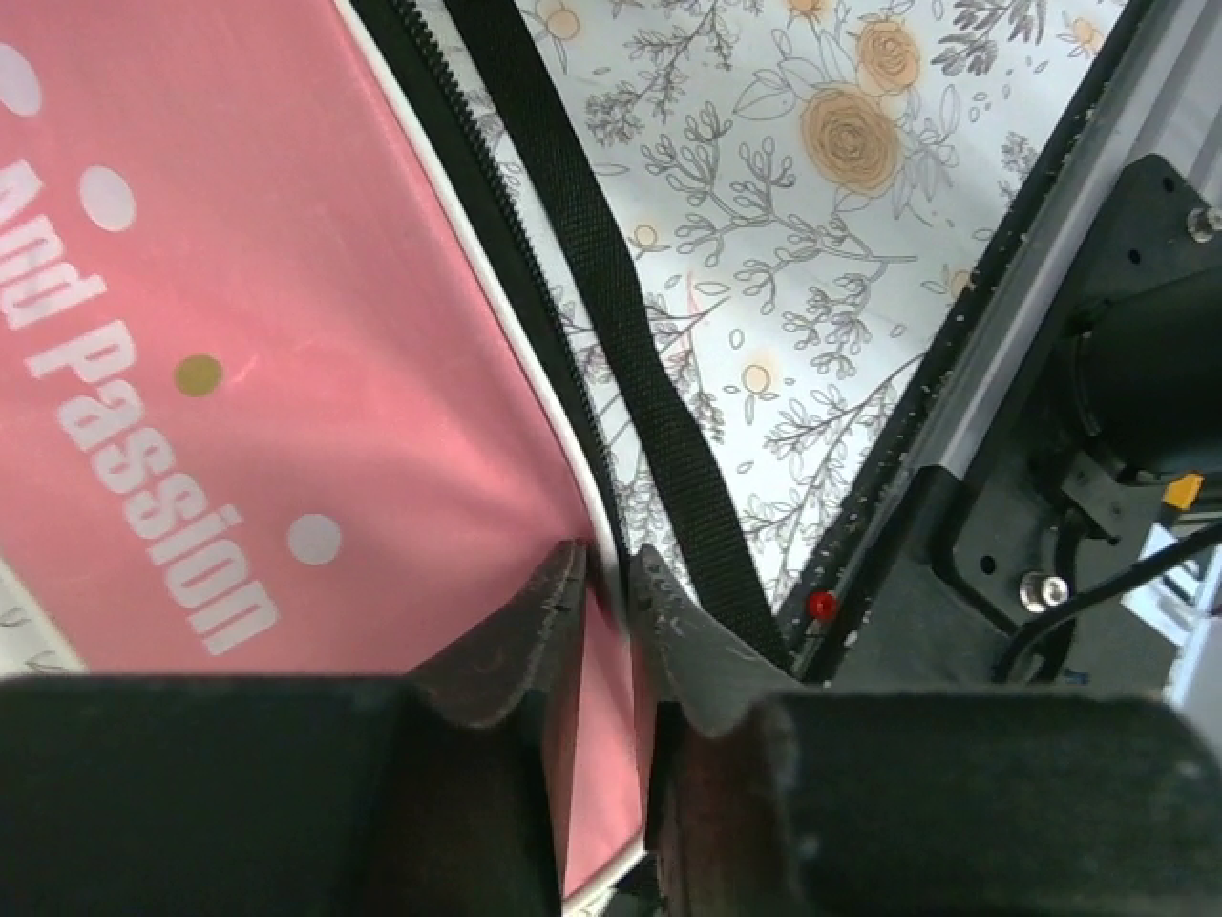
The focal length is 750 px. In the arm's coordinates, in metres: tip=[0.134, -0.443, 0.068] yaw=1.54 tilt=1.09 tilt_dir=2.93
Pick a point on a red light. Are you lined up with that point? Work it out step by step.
Red light: at (821, 606)
Going straight down, the gripper lands at: (593, 564)
Error right in the image ≈ 0.095 m
Error up in the image ≈ -0.008 m
Image right, in the arm's axes = (cos(yaw), sin(yaw)) = (cos(1.54), sin(1.54)) = (0.031, 1.000)
Image up, in the arm's axes = (-sin(yaw), cos(yaw)) = (-1.000, 0.031)
Move = error right × image right + error up × image up = 0.095 × (0.031, 1.000) + (-0.008) × (-1.000, 0.031) = (0.011, 0.095) m
Goal = tip + move = (0.134, -0.443) + (0.011, 0.095) = (0.145, -0.348) m
Length of the move = √(0.011² + 0.095²) = 0.096 m
Lined up (within 0.02 m)? 0.096 ≥ 0.02, so no
